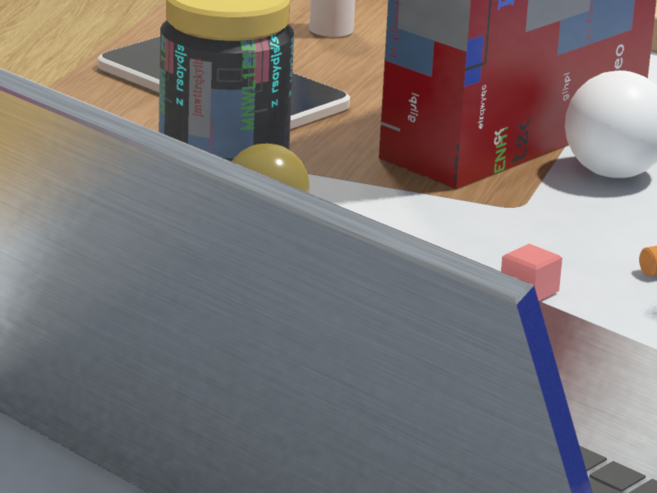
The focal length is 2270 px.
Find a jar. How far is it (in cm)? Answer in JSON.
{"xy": [226, 74], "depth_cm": 113.9}
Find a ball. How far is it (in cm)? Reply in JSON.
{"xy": [614, 124], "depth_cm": 117.7}
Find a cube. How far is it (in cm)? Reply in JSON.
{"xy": [535, 268], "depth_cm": 105.6}
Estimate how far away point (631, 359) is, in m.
0.99
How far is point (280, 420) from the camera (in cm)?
75.7
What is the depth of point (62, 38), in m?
3.39
